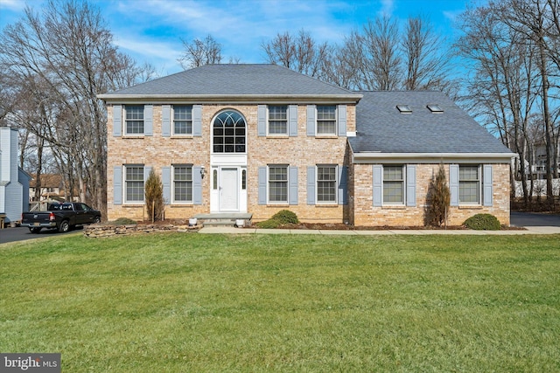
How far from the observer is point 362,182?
1523cm

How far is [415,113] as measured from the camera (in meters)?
18.4

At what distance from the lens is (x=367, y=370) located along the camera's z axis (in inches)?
141

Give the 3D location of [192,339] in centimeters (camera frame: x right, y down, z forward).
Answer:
(-107, 188, 431)

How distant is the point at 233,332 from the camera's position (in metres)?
4.51

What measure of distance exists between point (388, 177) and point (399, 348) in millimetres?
12087

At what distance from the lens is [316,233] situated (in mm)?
12969

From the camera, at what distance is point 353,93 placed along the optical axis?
16.2 m

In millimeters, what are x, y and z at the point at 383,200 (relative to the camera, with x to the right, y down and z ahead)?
(4557, 615, 15438)

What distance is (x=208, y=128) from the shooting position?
16.7 m

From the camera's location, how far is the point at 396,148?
15344 millimetres

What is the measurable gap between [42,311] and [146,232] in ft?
26.4

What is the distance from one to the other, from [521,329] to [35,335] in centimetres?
626

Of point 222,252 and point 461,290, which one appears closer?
point 461,290

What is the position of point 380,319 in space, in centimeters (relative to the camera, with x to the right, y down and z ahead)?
(141, 187, 495)

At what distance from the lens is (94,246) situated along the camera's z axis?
11172 mm

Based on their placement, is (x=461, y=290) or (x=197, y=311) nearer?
(x=197, y=311)

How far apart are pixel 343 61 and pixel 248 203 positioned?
2209 cm

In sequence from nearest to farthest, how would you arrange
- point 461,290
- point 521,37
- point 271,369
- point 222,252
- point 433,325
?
point 271,369 < point 433,325 < point 461,290 < point 222,252 < point 521,37

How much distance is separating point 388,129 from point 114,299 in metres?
14.4

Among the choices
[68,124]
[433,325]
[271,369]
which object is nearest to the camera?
[271,369]

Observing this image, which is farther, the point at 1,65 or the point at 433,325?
the point at 1,65

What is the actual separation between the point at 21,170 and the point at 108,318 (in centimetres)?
2547
